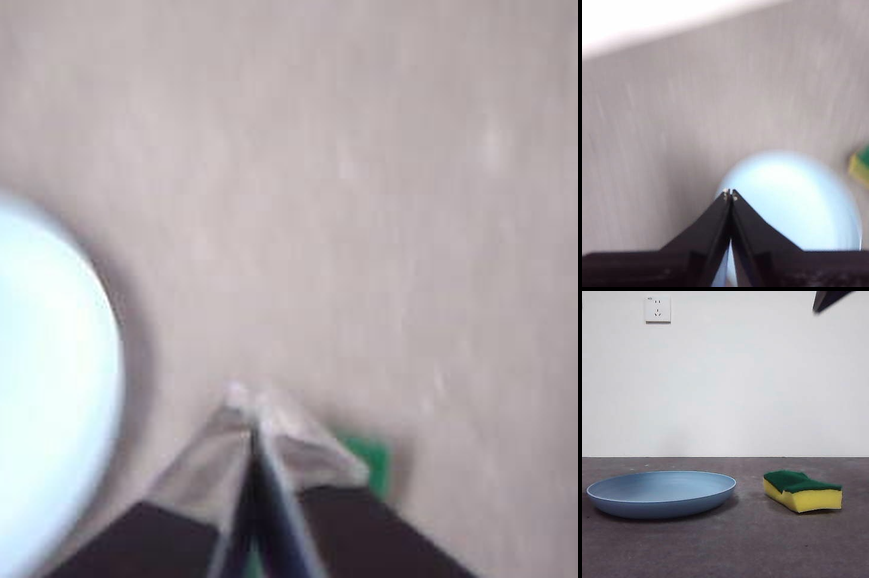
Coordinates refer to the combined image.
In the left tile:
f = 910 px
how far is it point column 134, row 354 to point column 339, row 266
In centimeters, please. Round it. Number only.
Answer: 11
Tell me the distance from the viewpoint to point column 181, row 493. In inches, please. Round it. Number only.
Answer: 4
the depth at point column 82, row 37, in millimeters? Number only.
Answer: 512
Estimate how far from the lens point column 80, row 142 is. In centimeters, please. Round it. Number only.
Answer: 48
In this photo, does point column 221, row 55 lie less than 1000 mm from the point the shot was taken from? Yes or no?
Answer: yes
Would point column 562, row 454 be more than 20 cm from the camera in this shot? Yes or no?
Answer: yes
